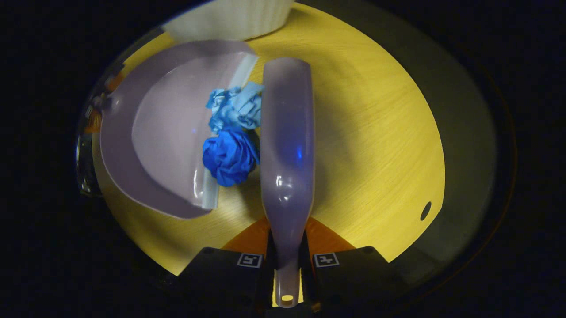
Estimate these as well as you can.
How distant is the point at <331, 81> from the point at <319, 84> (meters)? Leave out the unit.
0.017

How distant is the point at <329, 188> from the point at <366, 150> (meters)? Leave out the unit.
0.064

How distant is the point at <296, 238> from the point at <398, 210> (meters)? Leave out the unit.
0.175

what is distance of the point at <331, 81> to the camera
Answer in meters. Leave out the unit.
0.126

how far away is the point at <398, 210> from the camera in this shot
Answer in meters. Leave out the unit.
0.148

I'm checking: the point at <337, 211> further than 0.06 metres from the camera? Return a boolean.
True

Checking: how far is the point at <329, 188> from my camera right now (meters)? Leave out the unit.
0.136

